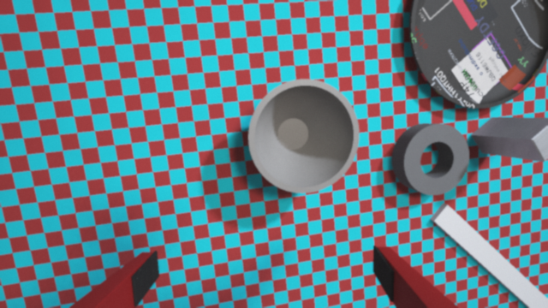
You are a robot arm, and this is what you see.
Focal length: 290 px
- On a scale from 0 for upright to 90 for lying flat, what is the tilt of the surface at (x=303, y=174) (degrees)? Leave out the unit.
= 30
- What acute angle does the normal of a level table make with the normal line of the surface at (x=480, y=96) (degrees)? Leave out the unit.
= 24
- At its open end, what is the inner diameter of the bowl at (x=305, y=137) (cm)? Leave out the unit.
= 7.3
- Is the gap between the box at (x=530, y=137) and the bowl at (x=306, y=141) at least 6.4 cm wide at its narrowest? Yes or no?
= yes
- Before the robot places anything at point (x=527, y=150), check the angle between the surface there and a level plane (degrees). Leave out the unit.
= 90
